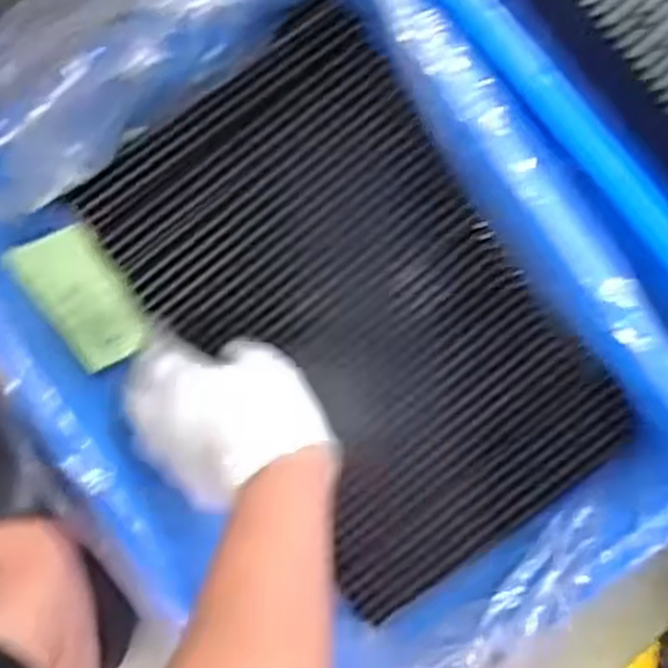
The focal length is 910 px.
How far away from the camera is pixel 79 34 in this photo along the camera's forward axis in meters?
0.503

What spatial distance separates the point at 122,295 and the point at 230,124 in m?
0.132

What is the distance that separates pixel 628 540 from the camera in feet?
1.664

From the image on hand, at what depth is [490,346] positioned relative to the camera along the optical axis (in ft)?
1.977

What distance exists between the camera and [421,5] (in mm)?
502

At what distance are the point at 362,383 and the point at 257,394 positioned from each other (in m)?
0.126

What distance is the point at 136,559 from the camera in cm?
52.4

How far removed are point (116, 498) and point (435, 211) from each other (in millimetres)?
266

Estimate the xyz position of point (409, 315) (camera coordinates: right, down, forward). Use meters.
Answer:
(0.050, -0.013, 0.605)

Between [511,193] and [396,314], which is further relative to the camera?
[396,314]

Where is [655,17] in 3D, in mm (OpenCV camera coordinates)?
(186, -183, 510)

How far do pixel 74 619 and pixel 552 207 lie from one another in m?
0.363

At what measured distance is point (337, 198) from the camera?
1.979ft

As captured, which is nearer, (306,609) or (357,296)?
(306,609)

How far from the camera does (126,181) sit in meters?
0.593

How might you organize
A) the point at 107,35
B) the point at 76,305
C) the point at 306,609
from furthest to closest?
the point at 76,305 > the point at 107,35 > the point at 306,609

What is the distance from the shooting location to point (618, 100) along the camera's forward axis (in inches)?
24.02

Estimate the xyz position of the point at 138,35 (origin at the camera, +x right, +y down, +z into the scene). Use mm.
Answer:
(-107, -164, 494)

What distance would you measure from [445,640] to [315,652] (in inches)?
5.97

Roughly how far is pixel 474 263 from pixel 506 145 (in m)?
0.112

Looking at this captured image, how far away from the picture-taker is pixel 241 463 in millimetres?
484

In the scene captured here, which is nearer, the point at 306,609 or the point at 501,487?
the point at 306,609

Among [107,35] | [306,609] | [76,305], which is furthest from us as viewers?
[76,305]
